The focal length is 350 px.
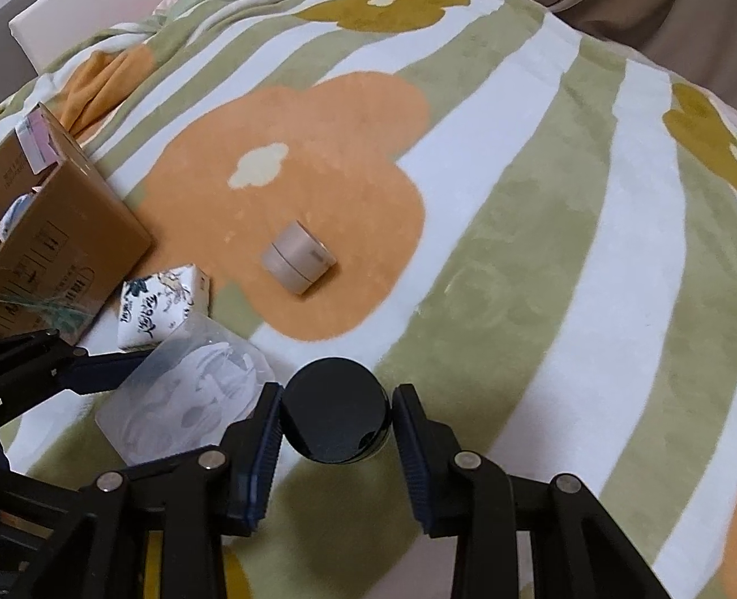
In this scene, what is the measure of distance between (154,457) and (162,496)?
3.14 inches

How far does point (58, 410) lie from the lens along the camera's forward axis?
17.1 centimetres

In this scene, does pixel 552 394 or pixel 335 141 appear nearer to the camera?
pixel 552 394

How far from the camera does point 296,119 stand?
0.260 metres

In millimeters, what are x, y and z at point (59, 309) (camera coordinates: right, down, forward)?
(-213, 6, 171)

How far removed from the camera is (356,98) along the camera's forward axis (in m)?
0.266

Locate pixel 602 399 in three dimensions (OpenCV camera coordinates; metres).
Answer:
(0.120, 0.049, 0.143)

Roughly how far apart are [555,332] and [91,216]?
0.278 metres

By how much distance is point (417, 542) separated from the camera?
5.27 inches

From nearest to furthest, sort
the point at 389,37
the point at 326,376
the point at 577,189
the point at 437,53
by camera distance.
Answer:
the point at 326,376 → the point at 577,189 → the point at 437,53 → the point at 389,37

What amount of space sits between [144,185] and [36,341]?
7.60 inches

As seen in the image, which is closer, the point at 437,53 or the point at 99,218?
the point at 99,218

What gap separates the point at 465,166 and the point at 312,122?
12.8cm

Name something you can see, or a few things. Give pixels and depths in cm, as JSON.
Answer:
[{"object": "black round jar", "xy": [339, 410], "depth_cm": 10.3}]

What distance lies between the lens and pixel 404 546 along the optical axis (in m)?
0.134

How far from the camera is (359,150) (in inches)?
9.16

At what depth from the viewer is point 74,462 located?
0.150m

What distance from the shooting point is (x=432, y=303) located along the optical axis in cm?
18.0
